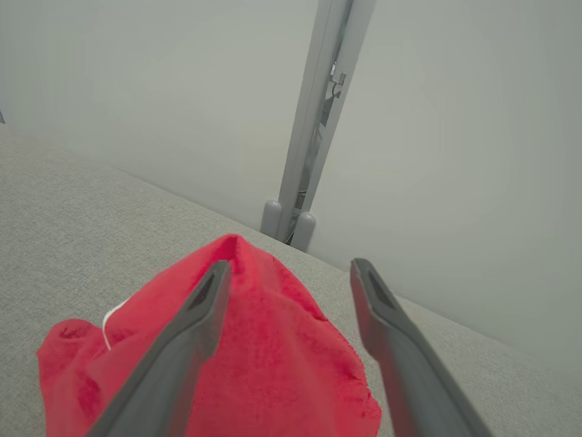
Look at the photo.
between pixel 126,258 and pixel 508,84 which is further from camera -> pixel 508,84
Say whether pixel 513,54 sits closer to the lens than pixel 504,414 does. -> no
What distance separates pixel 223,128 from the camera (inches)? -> 23.6 inches
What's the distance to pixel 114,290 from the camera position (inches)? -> 9.3 inches
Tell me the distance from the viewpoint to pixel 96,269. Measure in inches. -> 9.8 inches
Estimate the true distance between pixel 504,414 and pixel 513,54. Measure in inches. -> 15.8 inches
